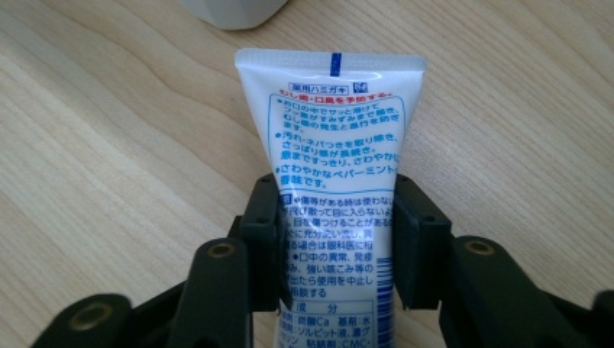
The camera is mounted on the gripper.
The spot at <52, 112> appears at a camera distance of 5 in.
Checking the spot at <107, 47> against the toothpaste tube at <333, 152>, the one with less depth is the toothpaste tube at <333, 152>.
The distance between the lens and the spot at <99, 77> is 5 in.
The distance from the camera to the spot at <610, 224> is 5 in.
The Euclidean distance from the spot at <409, 138> to the toothpaste tube at <333, 152> measures 2 in.
Seen from the camera, the spot at <409, 138> lies at a depth of 5 in.
Seen from the camera, the spot at <41, 222> lies at a depth of 5 in.
